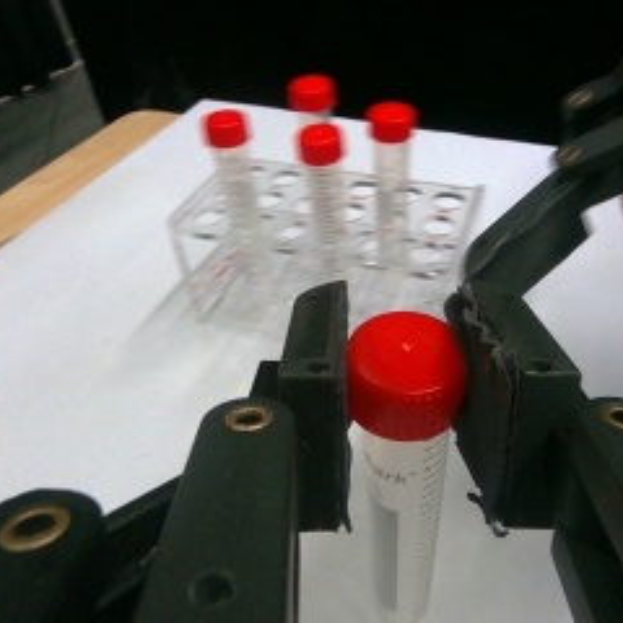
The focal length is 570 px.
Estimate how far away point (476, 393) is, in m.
0.085
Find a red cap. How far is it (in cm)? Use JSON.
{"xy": [406, 364], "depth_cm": 8.5}
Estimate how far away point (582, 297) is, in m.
0.344
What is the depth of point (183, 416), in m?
0.296
